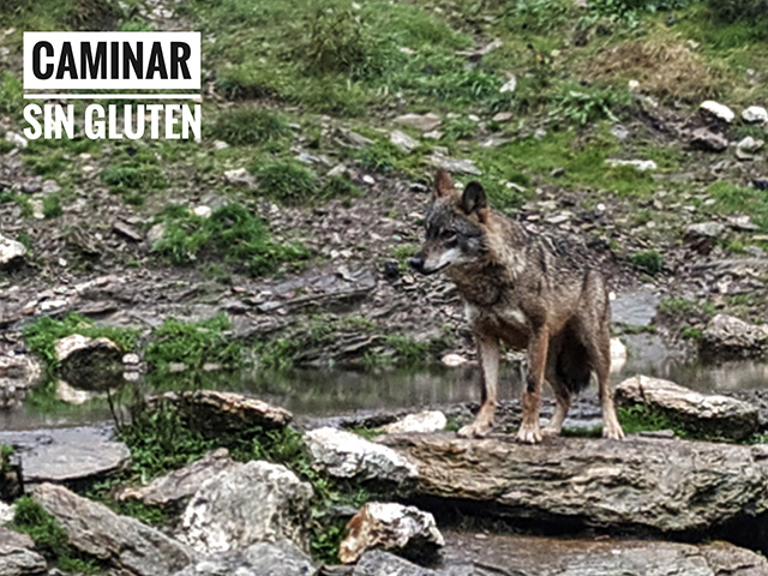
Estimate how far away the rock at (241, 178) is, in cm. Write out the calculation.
Edge pixels: (223, 172), (254, 179)
True size ≈ 40.4 cm
Size in pixels = sqrt((254 - 223)^2 + (179 - 172)^2) = 32 px
Focal length ≈ 1300 px
Distance from the camera = focal length * true size / size in pixels = 1300 * 40.4 / 32 = 1641.2 cm
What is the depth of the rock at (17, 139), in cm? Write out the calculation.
Edge pixels: (5, 133), (27, 145)
True size ≈ 33.7 cm
Size in pixels = sqrt((27 - 5)^2 + (145 - 133)^2) = 25 px
Distance from the camera = focal length * true size / size in pixels = 1300 * 33.7 / 25 = 1752.4 cm
